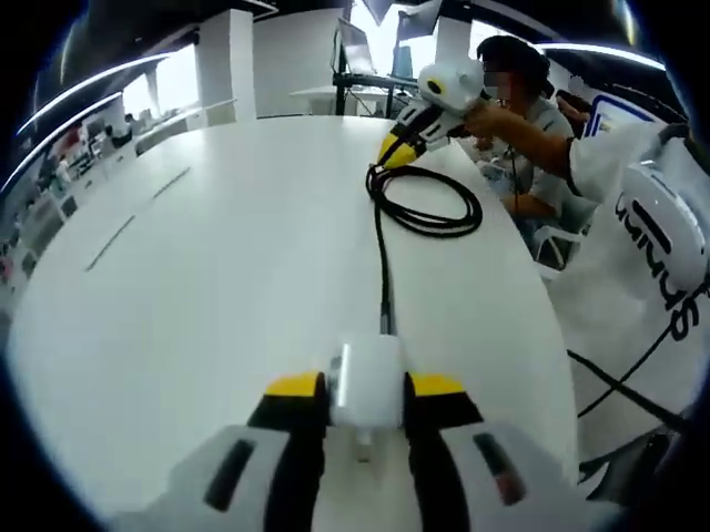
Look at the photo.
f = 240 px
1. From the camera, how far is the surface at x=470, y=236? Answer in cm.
about 23.1 cm
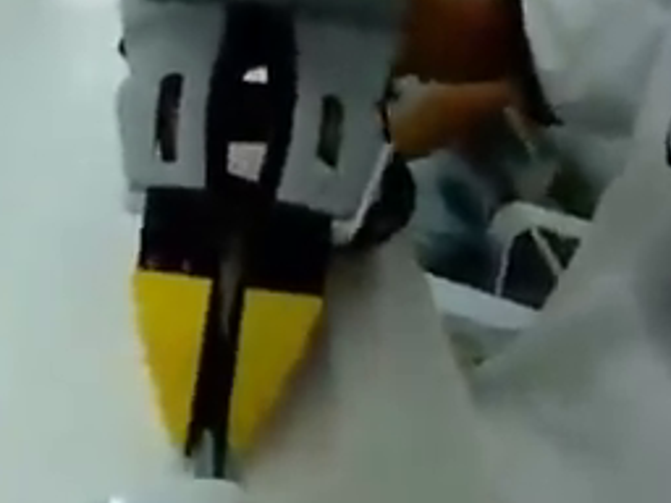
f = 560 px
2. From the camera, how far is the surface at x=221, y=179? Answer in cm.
about 15.0 cm
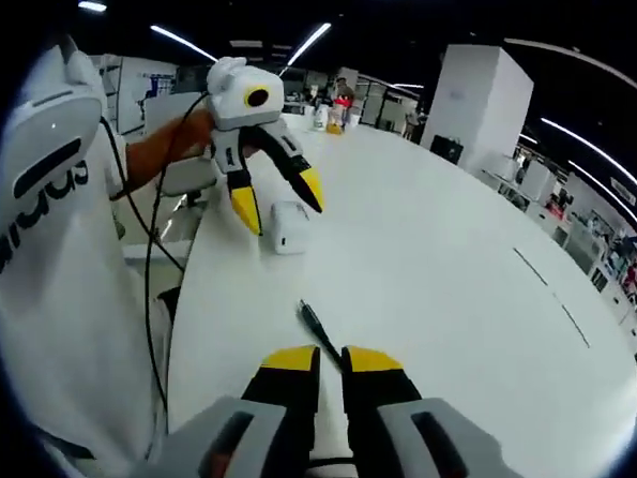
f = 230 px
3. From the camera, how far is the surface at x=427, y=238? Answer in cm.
about 30.8 cm
